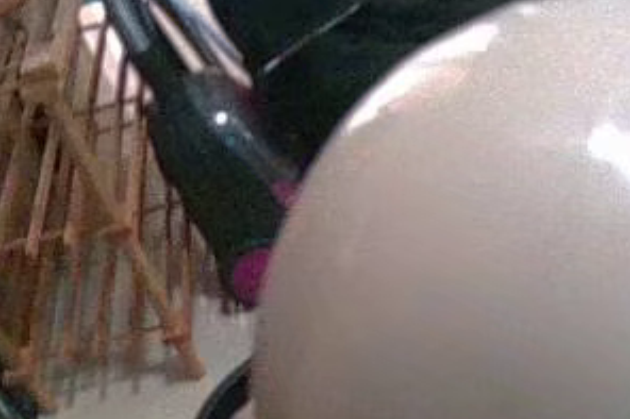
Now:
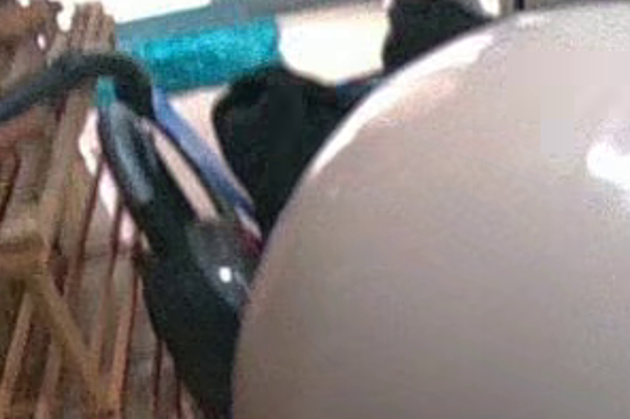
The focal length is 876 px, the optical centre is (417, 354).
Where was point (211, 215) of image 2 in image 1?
[205, 67]
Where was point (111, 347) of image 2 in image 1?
[125, 179]
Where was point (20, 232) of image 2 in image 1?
[38, 65]
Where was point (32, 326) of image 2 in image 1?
[57, 162]
